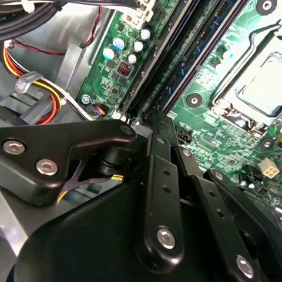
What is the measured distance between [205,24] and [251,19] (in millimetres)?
30

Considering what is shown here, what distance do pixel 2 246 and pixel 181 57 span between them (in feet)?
0.656

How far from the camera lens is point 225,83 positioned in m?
0.169

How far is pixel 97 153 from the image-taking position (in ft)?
0.368

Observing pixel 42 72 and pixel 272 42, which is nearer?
pixel 272 42

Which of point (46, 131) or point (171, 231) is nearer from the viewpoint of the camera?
point (171, 231)

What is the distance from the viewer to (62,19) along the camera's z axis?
17.0cm

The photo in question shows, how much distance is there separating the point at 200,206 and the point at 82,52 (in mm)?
141

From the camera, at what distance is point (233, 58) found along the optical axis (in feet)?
0.524

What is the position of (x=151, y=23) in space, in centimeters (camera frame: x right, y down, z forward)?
(0.7, -7.5, 14.8)

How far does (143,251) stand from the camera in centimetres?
6.1

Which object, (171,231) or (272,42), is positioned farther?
(272,42)

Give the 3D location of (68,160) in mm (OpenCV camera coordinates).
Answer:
(-25, 7, 81)

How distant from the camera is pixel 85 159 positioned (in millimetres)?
101

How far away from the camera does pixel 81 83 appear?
0.186 meters

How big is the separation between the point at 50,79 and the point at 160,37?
0.330 ft

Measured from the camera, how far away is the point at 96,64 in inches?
6.75
